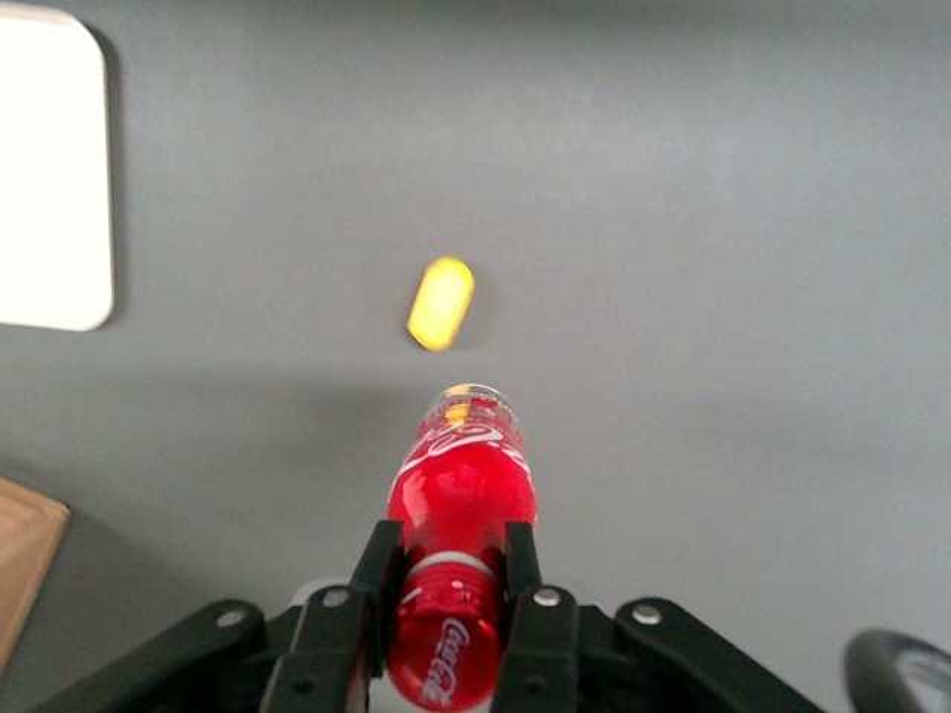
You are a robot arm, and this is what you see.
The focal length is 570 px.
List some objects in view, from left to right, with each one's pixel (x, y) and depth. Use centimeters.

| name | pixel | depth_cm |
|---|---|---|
| brown wooden board | [33, 523] | 53.7 |
| white rectangular tray | [55, 230] | 51.4 |
| yellow capsule-shaped object | [445, 294] | 49.6 |

